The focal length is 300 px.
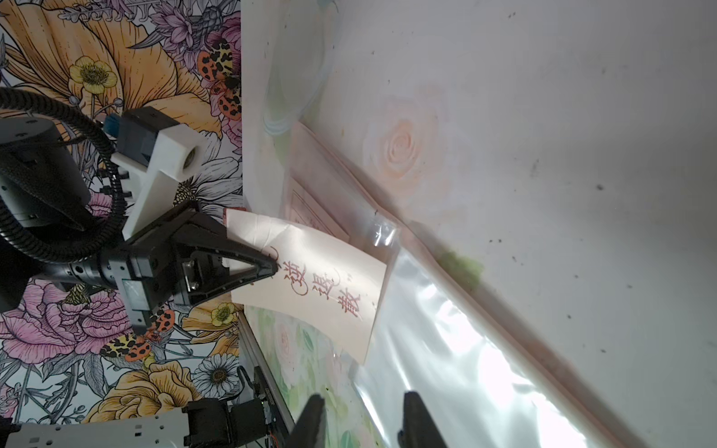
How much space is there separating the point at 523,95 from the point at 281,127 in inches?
14.17

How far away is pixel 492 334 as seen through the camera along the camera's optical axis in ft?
0.510

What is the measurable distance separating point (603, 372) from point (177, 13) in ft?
2.685

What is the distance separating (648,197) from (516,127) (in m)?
0.059

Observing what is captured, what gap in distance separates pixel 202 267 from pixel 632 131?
297 mm

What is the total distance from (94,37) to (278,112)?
0.410m

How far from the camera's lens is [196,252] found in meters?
0.256

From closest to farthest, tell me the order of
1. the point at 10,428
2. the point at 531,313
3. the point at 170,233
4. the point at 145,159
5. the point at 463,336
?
the point at 531,313
the point at 463,336
the point at 145,159
the point at 170,233
the point at 10,428

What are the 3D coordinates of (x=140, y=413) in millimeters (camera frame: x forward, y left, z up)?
(719, 522, -422)

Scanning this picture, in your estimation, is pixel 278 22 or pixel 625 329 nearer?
pixel 625 329

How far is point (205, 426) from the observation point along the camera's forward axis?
0.472 meters

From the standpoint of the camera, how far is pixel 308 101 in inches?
14.01

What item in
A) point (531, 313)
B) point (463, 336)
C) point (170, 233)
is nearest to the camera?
point (531, 313)

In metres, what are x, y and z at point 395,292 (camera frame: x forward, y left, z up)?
(0.226, -0.028, -0.048)

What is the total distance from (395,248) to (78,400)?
2.754ft

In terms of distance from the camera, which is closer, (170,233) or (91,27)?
(170,233)

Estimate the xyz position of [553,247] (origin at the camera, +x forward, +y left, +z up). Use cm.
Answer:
(13.4, -8.7, -1.0)

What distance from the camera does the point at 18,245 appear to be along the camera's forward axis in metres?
0.227

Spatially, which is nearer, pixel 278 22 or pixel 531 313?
pixel 531 313

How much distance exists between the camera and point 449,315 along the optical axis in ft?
0.583

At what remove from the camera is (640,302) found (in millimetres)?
109

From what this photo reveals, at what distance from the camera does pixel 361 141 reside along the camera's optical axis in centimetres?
26.3

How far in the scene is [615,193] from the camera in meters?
0.115
